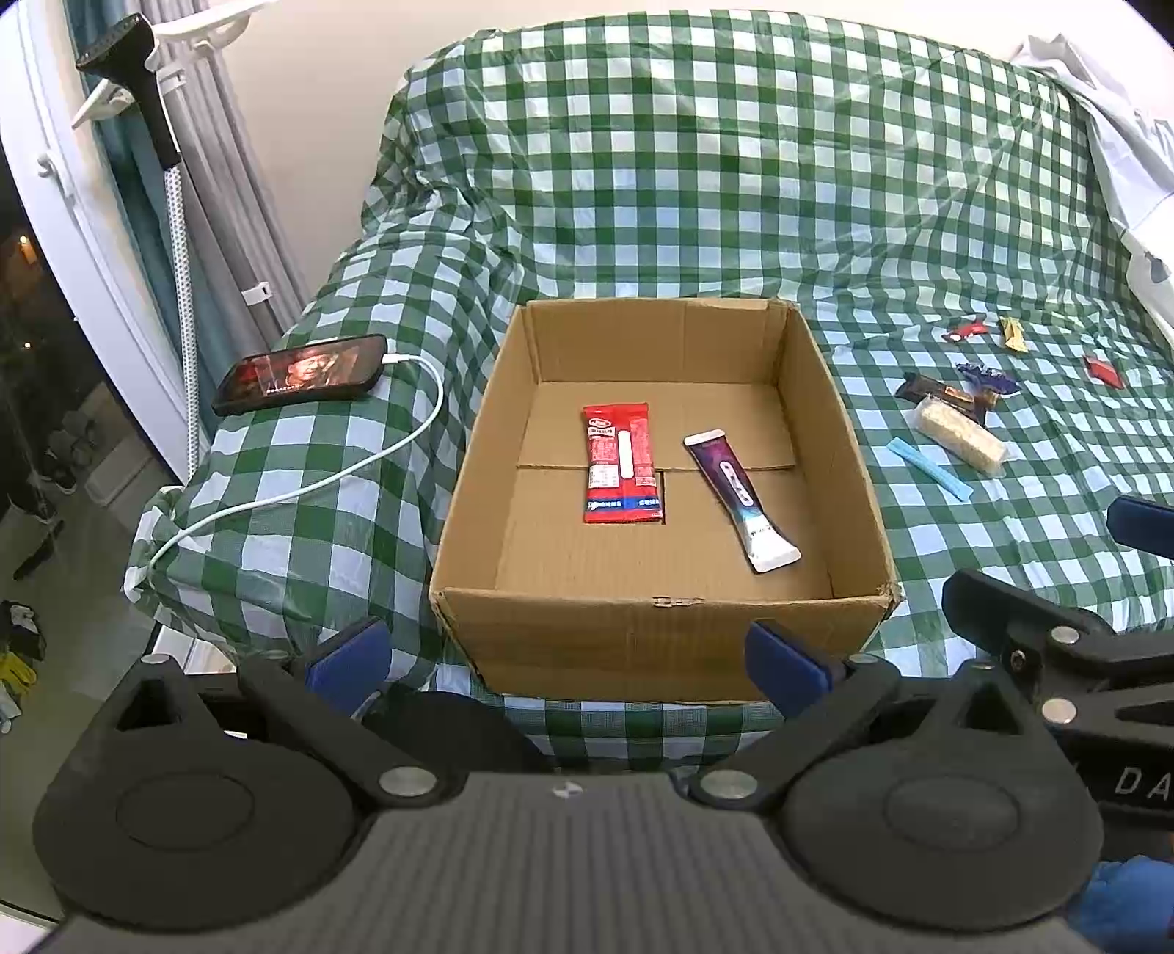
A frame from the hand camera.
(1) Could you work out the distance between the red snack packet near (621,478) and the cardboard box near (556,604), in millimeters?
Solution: 196 millimeters
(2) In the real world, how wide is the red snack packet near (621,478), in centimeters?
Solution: 5.5 centimeters
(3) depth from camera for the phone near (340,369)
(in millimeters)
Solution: 407 millimeters
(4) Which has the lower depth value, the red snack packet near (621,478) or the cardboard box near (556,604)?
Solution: the cardboard box
